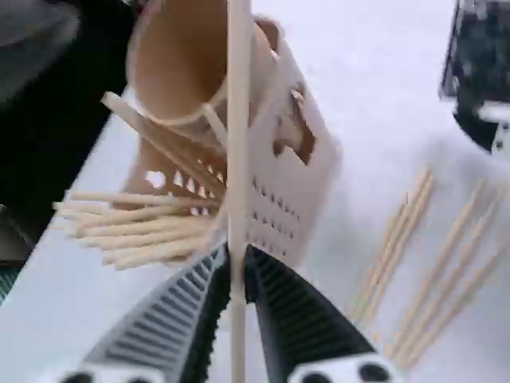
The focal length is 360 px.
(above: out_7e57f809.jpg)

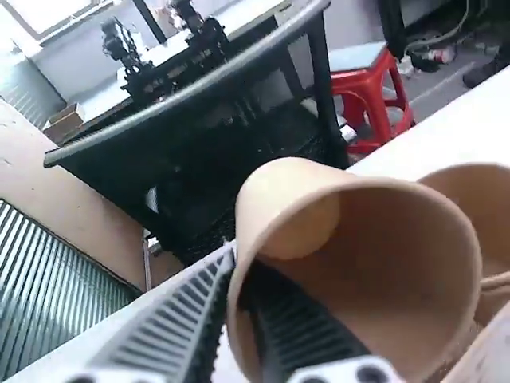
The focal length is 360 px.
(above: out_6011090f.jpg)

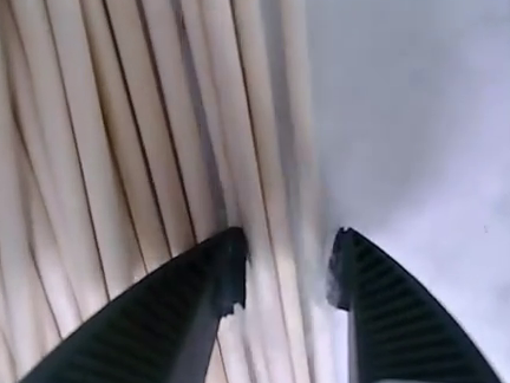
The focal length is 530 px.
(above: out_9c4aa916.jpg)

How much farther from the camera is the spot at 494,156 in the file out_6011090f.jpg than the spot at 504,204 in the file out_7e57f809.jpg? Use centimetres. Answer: 9.0 cm.
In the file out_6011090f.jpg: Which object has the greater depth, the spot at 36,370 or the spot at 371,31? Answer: The spot at 371,31.
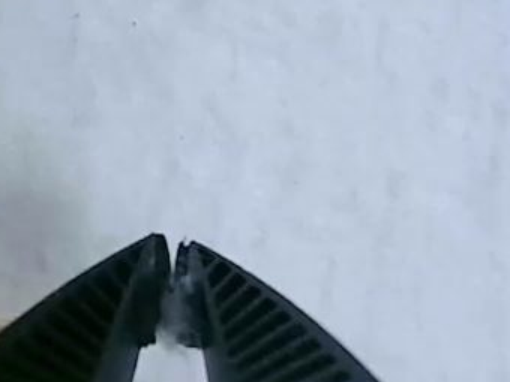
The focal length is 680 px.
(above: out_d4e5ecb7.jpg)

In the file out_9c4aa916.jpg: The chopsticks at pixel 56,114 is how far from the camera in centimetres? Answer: ~11.4 cm.
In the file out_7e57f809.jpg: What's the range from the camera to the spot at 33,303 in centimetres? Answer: ~44.6 cm.
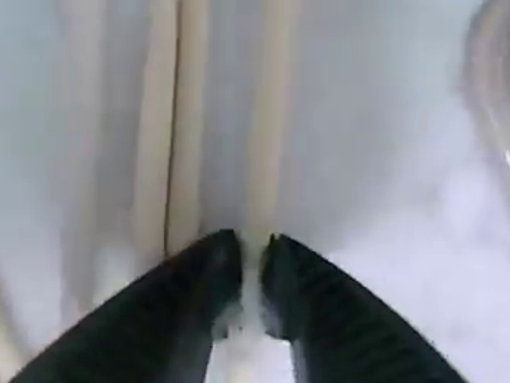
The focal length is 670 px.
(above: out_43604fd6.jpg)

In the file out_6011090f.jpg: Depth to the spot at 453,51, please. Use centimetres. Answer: ~170.1 cm.
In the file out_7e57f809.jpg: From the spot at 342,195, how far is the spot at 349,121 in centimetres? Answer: ~7.2 cm.
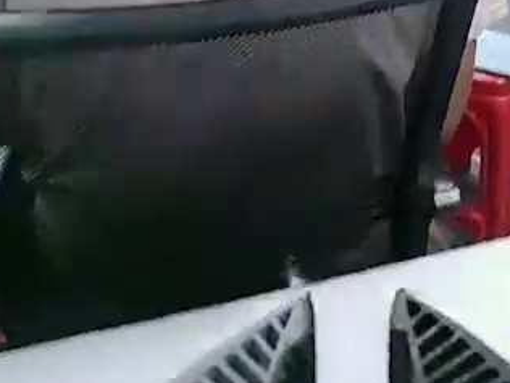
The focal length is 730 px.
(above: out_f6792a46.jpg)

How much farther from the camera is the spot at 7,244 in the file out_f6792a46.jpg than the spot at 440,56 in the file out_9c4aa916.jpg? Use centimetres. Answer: 47.7 cm.
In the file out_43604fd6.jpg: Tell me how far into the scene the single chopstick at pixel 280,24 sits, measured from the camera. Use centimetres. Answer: ~14.8 cm.
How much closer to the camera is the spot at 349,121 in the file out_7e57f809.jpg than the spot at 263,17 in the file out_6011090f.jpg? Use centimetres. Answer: 96.3 cm.
